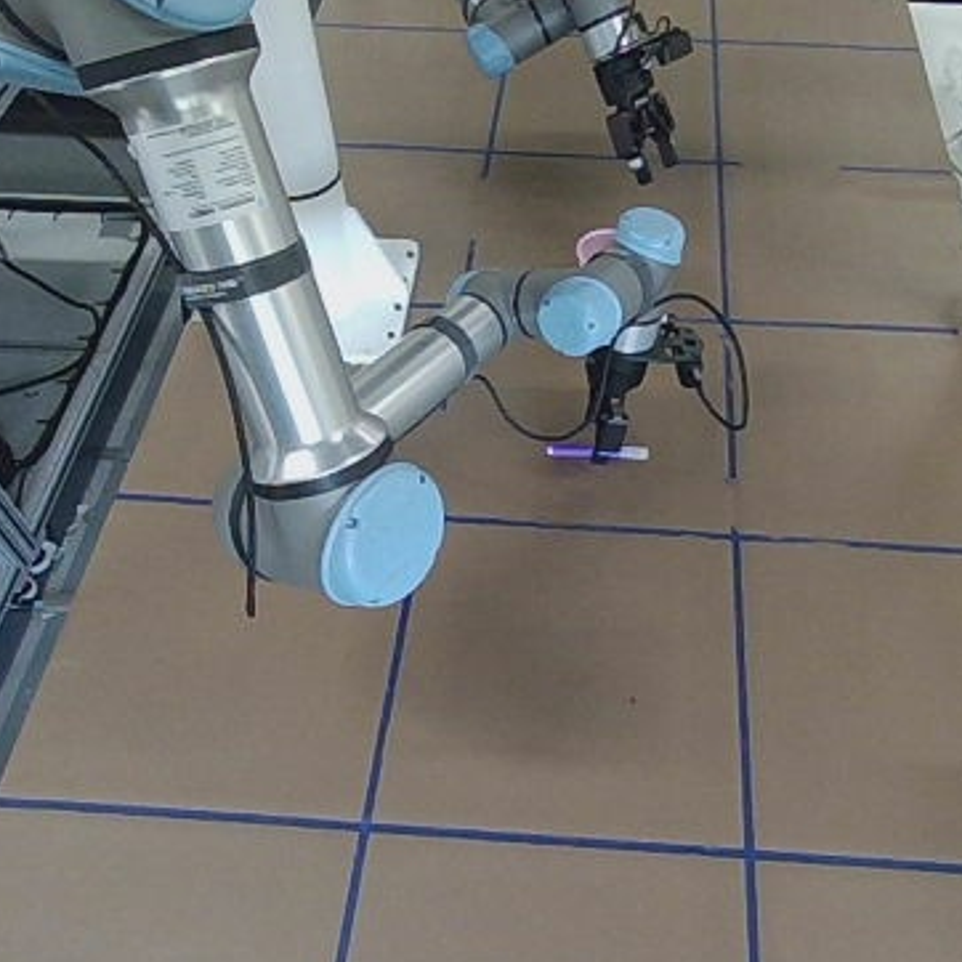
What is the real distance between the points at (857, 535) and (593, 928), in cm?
59.2
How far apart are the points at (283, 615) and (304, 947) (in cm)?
38.5
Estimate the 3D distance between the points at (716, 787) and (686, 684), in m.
0.126
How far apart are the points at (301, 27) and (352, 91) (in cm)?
75.2
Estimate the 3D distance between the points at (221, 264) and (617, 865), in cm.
67.9
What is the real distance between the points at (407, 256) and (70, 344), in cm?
135.7
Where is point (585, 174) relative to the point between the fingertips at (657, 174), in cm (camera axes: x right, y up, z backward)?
-9.5, 10.0, -26.0
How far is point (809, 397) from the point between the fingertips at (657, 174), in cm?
39.5
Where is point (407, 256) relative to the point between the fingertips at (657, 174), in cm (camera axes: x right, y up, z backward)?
-37.9, -8.9, -10.4
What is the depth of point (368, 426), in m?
0.754
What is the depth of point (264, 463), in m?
0.740
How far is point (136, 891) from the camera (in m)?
0.986
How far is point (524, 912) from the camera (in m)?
0.975
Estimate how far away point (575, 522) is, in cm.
125.5
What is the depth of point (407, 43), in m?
1.934
